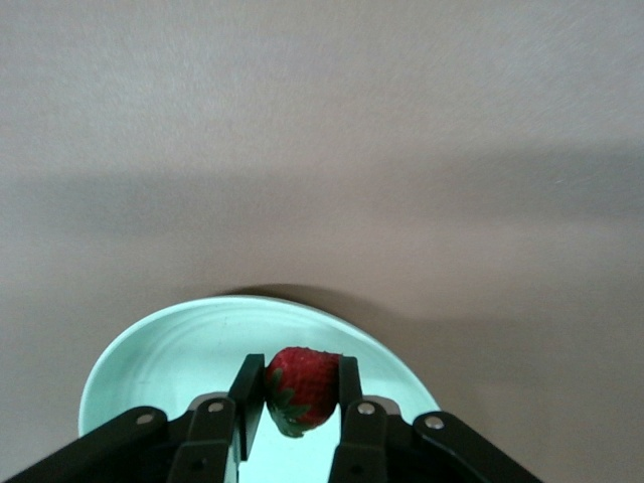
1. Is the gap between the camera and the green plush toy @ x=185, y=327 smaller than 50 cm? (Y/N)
I'd need a view that shows the green plush toy, and this one doesn't.
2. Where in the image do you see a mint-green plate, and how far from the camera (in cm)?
x=152, y=356, 20.6 cm
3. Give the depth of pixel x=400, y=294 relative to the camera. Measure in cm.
Pixel x=400, y=294 appears at a camera distance of 18.5 cm.
